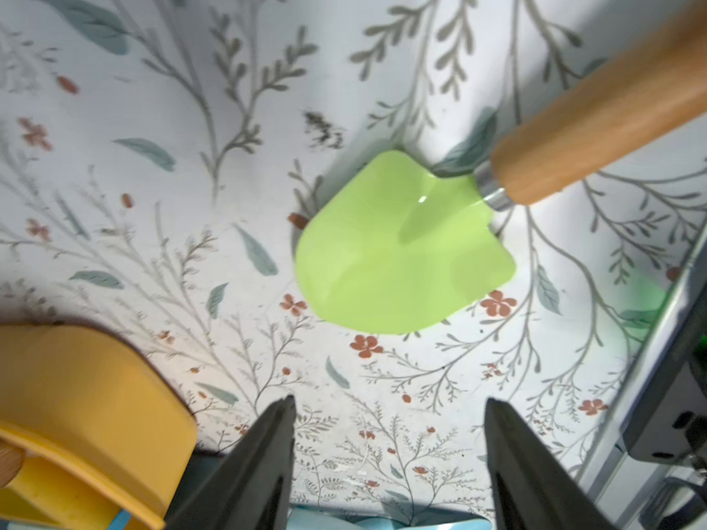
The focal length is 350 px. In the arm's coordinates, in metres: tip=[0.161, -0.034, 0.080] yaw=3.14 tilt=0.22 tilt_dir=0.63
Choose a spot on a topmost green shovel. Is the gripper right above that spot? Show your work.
Topmost green shovel: at (403, 256)
Going straight down, the gripper lands at: (423, 253)
Gap right in the image ~ -0.009 m
Gap up in the image ~ -0.004 m
Image right, in the arm's axes = (cos(yaw), sin(yaw)) = (cos(3.14), sin(3.14)) = (-1.000, 0.002)
Image up, in the arm's axes = (-sin(yaw), cos(yaw)) = (-0.002, -1.000)
Move = gap right * image right + gap up * image up = -0.009 * (-1.000, 0.002) + (-0.004) * (-0.002, -1.000) = (0.009, 0.004) m
New position = tip + move = (0.161, -0.034) + (0.009, 0.004) = (0.170, -0.030) m
Distance to move = sqrt(0.009**2 + 0.004**2) = 0.010 m
Lined up (within 0.02 m)? 0.010 < 0.02, so yes
